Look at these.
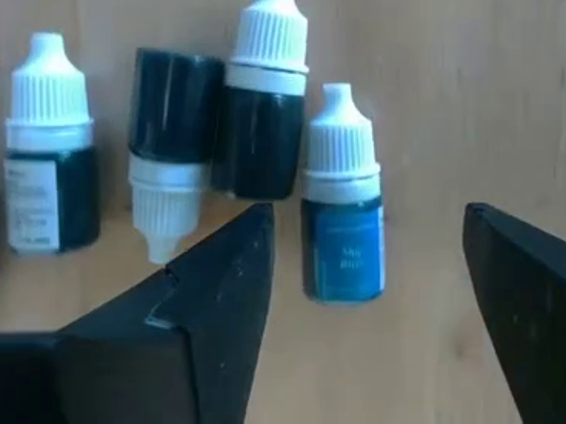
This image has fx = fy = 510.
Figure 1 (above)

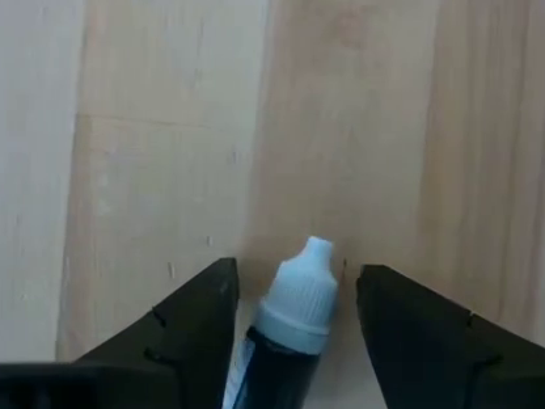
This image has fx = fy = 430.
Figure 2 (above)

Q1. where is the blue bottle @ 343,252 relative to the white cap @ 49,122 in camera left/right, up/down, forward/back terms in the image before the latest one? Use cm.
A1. Right: 6.1 cm / down: 2.8 cm / forward: 0.5 cm

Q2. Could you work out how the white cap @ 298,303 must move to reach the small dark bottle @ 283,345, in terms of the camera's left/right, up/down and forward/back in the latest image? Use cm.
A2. Left: 0.3 cm / down: 1.0 cm / back: 0.1 cm

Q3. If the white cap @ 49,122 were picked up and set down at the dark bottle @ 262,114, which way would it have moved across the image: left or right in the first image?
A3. Right

